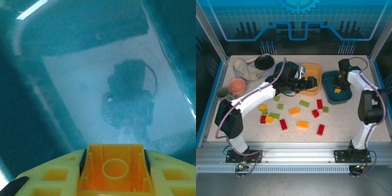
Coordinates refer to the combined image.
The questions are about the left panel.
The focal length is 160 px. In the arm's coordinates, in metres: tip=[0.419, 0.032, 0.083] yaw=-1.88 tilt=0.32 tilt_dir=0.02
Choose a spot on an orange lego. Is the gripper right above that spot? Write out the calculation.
Orange lego: at (114, 172)
Spot straight below the gripper: (115, 159)
Gap right in the picture ≈ 0.001 m
Gap up in the picture ≈ -0.002 m
Picture right, in the arm's axes = (cos(yaw), sin(yaw)) = (cos(-1.88), sin(-1.88)) = (-0.304, -0.953)
Picture up, in the arm's axes = (-sin(yaw), cos(yaw)) = (0.953, -0.304)
Move = gap right × picture right + gap up × picture up = 0.001 × (-0.304, -0.953) + (-0.002) × (0.953, -0.304) = (-0.002, 0.000) m
Target = tip + move = (0.419, 0.032) + (-0.002, 0.000) = (0.417, 0.032) m
Distance to move = √((-0.002)² + 0.000²) = 0.002 m
Lined up (within 0.02 m)? 0.002 < 0.02, so yes
